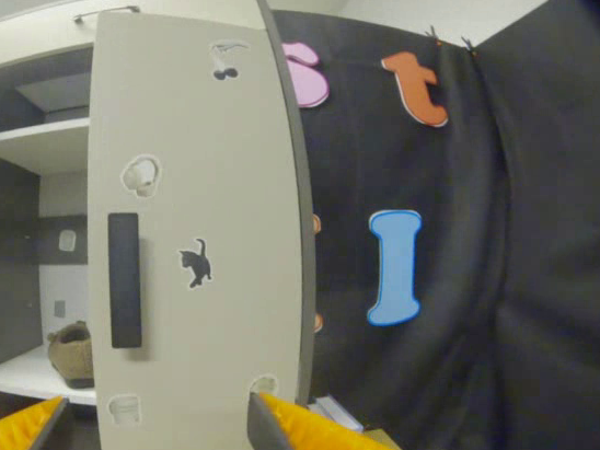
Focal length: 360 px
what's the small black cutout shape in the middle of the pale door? It's a cat sticker with its tail up.
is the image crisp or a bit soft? It's a bit soft and grainy, with fine detail smeared.
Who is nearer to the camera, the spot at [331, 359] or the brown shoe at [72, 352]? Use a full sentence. Looking at the spot at [331, 359] and the brown shoe at [72, 352], the camera sits closer to the brown shoe at [72, 352].
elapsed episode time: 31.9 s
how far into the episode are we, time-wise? 31.9 s
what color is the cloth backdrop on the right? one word Black
